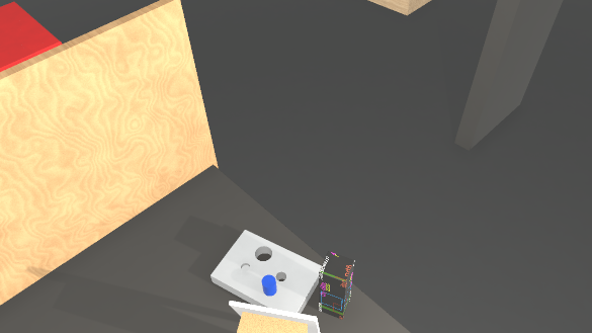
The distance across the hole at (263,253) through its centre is 0.033 metres.
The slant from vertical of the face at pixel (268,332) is 89 deg.
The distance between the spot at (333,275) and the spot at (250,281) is 0.185 metres.
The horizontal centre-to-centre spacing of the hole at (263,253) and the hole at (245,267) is 0.044 metres.
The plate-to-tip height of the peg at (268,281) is 0.031 metres.
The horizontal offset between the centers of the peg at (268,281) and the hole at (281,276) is 0.033 metres.
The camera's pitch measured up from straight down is 43 deg.
